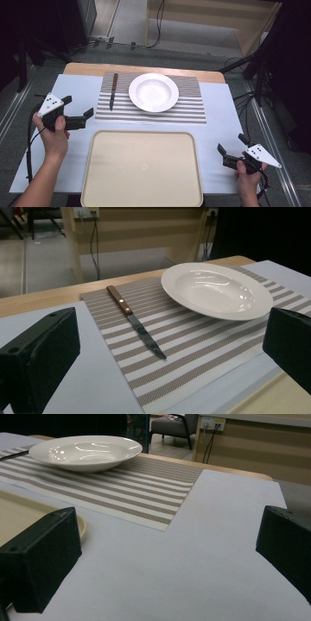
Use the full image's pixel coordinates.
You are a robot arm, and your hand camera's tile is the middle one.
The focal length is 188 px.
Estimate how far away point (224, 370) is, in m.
0.252
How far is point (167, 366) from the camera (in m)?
0.251
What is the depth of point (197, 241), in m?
1.890
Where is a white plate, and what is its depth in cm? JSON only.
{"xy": [216, 290], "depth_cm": 41.4}
